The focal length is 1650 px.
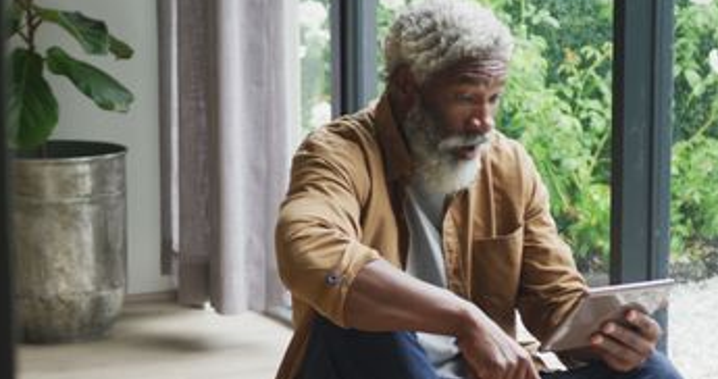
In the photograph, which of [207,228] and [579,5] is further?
[207,228]

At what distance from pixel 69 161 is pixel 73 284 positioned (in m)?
0.33

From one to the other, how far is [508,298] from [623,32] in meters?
0.58

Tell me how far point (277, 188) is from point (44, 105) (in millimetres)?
695

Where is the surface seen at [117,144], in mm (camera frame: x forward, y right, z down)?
(4658, -678, -125)

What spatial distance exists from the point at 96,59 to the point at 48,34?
0.50 ft

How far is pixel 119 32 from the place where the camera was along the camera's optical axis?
15.7ft

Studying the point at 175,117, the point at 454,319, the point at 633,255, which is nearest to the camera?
the point at 454,319

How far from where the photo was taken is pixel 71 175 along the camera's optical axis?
4.31 metres

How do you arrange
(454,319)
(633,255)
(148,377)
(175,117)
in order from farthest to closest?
(175,117)
(148,377)
(633,255)
(454,319)

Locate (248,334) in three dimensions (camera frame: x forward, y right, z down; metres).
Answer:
(4.44, -0.30, 0.39)

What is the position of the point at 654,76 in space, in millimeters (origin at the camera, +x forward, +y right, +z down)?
(3053, 547, -210)

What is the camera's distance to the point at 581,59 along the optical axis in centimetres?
325

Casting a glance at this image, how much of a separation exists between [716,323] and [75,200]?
1.96 metres

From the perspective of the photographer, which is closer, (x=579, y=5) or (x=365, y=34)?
(x=579, y=5)

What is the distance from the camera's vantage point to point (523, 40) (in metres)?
3.42

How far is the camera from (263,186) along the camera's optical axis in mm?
4532

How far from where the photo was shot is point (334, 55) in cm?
456

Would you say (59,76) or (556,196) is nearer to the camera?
(556,196)

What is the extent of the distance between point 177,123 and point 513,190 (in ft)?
6.47

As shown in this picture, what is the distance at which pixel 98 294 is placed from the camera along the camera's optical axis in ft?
14.5

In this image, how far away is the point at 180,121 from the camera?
4.55 metres

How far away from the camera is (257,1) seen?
14.6 ft
